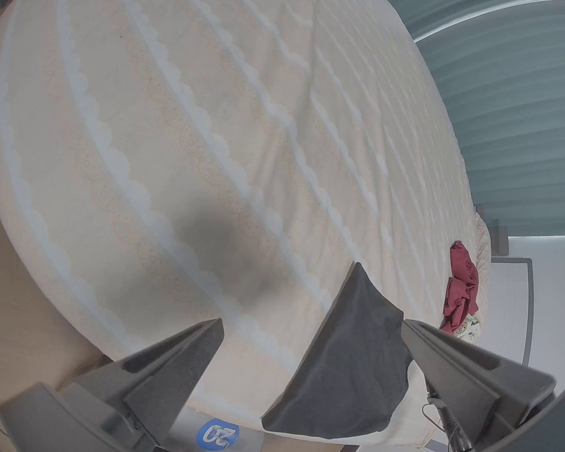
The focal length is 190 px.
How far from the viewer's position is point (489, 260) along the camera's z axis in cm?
82.2

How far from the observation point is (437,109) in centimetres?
60.3

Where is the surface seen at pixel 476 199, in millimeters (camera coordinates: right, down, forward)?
(1649, -239, 1170)

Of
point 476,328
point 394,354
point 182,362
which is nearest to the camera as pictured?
point 182,362

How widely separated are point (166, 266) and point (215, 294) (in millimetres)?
43

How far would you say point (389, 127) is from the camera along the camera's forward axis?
1.036ft

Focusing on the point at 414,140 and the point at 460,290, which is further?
the point at 460,290

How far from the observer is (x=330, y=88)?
0.234 metres

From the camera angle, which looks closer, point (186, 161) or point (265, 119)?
point (186, 161)

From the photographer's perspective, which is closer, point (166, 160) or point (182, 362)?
point (182, 362)

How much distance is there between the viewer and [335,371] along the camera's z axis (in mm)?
186

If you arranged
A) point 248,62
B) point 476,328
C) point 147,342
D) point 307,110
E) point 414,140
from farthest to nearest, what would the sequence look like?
point 476,328, point 414,140, point 307,110, point 248,62, point 147,342

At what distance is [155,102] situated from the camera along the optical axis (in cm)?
13.0

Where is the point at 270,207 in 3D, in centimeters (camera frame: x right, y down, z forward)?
(-1.1, -1.7, 18.0)

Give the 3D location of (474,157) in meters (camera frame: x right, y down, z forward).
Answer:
(1.400, -0.533, 0.979)

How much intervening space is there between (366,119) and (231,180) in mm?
248

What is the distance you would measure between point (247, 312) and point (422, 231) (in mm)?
408

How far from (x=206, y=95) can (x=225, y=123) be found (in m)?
0.033

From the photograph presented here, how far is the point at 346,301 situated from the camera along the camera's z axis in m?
0.212

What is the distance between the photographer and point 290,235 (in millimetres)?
190

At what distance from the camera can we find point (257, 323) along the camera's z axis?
166mm

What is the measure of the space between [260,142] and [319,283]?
0.157 m

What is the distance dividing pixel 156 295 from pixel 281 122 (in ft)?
0.628
